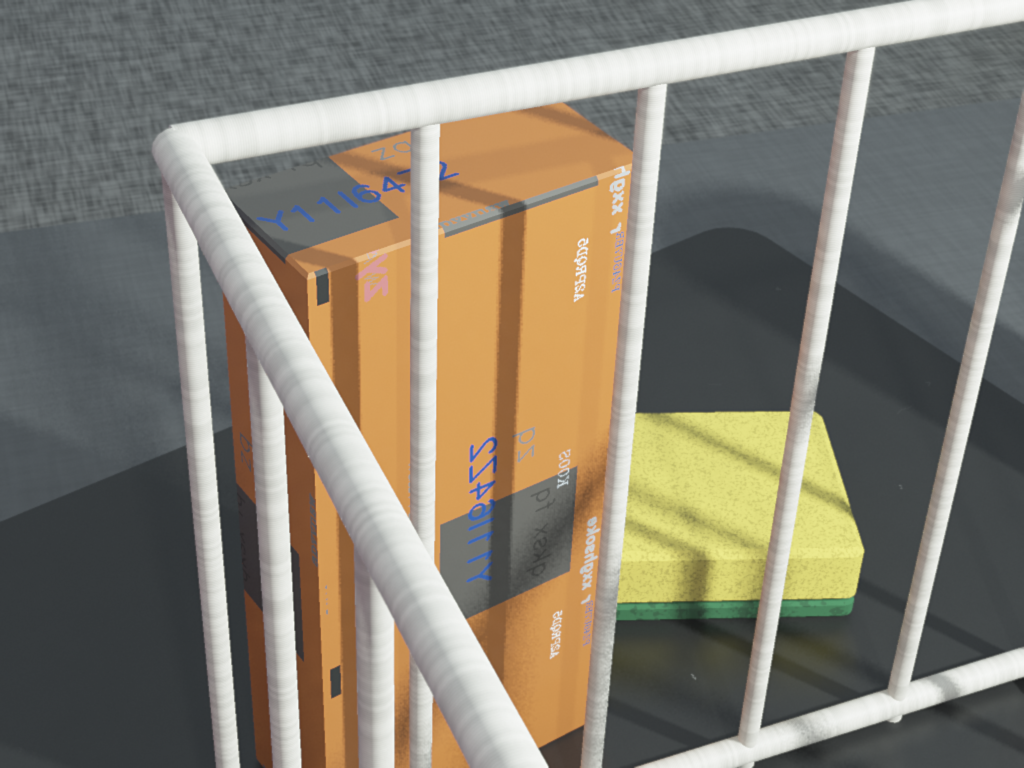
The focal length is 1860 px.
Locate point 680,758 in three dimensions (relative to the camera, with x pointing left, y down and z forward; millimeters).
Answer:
(-43, 96, 478)

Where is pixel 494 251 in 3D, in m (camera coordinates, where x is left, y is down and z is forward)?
(0.004, -0.027, 0.382)

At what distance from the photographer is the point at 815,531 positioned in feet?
1.720

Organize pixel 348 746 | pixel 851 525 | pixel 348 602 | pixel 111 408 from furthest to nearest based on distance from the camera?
pixel 111 408 → pixel 851 525 → pixel 348 746 → pixel 348 602

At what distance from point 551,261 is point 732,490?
6.47 inches

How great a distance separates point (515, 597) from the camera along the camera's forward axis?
44.9cm

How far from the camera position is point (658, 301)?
65.7cm

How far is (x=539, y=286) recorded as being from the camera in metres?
0.395

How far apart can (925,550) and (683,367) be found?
6.87 inches

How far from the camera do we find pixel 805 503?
1.751 ft

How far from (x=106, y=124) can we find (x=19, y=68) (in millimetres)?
184

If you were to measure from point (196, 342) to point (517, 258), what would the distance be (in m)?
0.078

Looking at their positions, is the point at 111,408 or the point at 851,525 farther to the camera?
the point at 111,408

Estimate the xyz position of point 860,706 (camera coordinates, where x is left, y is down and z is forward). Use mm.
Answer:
(-93, 86, 494)

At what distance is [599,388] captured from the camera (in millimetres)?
425

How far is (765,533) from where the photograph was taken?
0.523 meters

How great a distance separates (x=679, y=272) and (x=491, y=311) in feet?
0.953

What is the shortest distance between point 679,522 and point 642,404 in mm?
91

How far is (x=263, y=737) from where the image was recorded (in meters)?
0.473

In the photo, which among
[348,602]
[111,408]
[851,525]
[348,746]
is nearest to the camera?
[348,602]

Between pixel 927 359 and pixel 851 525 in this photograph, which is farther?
pixel 927 359

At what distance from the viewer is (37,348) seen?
0.623 metres

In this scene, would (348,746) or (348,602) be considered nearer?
(348,602)
